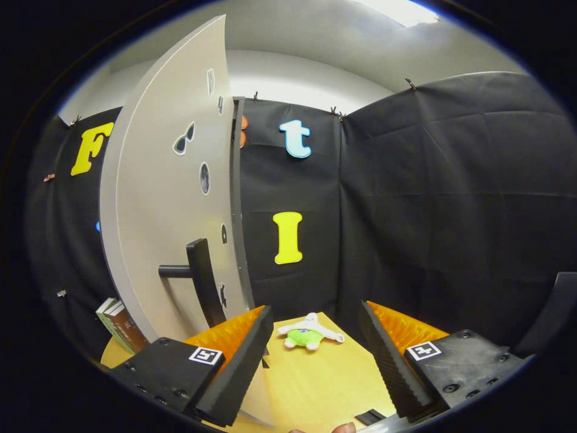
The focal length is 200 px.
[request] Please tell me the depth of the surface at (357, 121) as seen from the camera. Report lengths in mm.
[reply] ~1157 mm
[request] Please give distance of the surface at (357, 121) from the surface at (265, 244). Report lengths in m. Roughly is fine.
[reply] ~1.12 m
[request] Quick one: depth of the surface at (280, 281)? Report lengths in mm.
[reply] ~1198 mm
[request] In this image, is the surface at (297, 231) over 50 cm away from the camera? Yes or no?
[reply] yes
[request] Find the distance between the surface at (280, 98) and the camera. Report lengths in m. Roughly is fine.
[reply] ~1.24 m
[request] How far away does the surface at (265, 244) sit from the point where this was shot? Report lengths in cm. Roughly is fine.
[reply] ~116 cm
